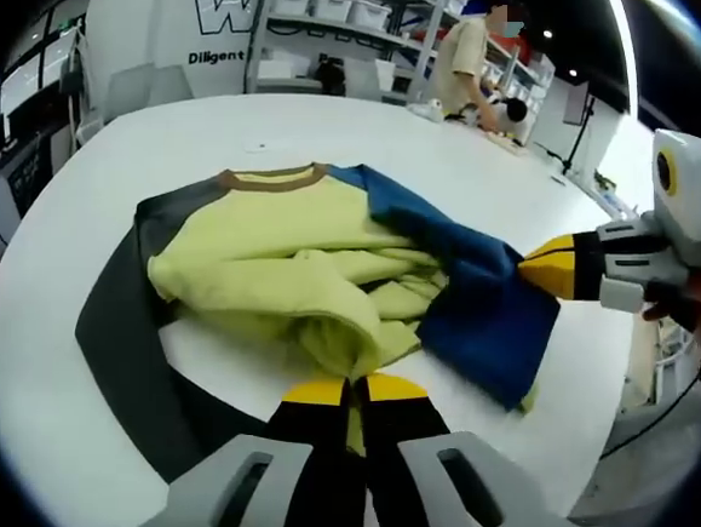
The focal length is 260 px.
(1) Depth of the spot at pixel (544, 313) from the viewer?
Solution: The depth of the spot at pixel (544, 313) is 5.3 inches.
(2) Give me the range from the camera to the spot at pixel (481, 351).
Solution: Looking through the camera, the spot at pixel (481, 351) is about 5.8 inches away.
(3) What is the true 3D distance from the spot at pixel (292, 130) to the spot at pixel (302, 139)?
Solution: The 3D distance between the spot at pixel (292, 130) and the spot at pixel (302, 139) comes to 2.5 inches.
(4) camera to the spot at pixel (257, 396) distance pls
Solution: The spot at pixel (257, 396) appears at a camera distance of 4.9 inches.
(5) From the camera, how far is the spot at pixel (351, 56)?
Solution: Along the camera's viewing axis, the spot at pixel (351, 56) is 81.1 inches out.
(6) How far off is the spot at pixel (351, 56) from the spot at pixel (544, 313)?
Solution: The spot at pixel (544, 313) and the spot at pixel (351, 56) sit about 115.5 inches from each other.
(7) Estimate the distance between the camera and the spot at pixel (302, 139).
Solution: The range from the camera to the spot at pixel (302, 139) is 16.3 inches.
(8) i need the depth for the spot at pixel (161, 99)
Solution: Looking through the camera, the spot at pixel (161, 99) is about 44.2 inches away.
